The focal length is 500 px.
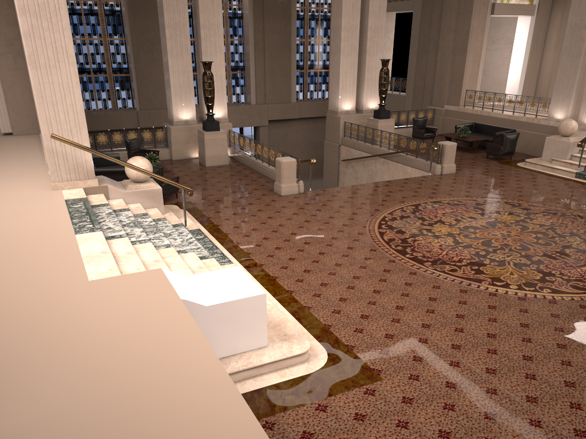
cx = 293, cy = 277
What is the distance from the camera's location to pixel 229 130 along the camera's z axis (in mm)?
15694

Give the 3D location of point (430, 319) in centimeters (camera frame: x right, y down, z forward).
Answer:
(178, 55, 655)

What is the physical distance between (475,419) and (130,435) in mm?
3213

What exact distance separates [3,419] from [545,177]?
545 inches

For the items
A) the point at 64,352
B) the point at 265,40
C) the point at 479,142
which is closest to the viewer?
the point at 64,352

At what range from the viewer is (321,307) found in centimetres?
682

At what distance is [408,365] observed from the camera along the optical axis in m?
5.61

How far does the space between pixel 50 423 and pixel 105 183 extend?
6.48 m

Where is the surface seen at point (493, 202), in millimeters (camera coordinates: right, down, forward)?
(4515, -1687, 11380)

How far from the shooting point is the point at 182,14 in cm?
1425

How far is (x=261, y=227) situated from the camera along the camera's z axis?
32.1ft

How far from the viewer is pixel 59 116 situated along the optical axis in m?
8.19

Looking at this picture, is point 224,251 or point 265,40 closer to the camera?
point 224,251

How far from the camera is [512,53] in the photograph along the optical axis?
20.8m

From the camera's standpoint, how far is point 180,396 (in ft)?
11.8

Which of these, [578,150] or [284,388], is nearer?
[284,388]

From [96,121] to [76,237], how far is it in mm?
15646

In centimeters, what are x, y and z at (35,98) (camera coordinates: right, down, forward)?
(-405, -283, 794)

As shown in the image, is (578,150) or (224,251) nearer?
(224,251)

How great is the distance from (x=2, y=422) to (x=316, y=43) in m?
24.0

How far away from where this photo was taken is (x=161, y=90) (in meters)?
21.0

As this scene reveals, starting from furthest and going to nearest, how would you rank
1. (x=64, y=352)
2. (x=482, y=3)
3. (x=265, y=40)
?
(x=265, y=40), (x=482, y=3), (x=64, y=352)

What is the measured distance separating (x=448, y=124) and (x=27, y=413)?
1879 centimetres
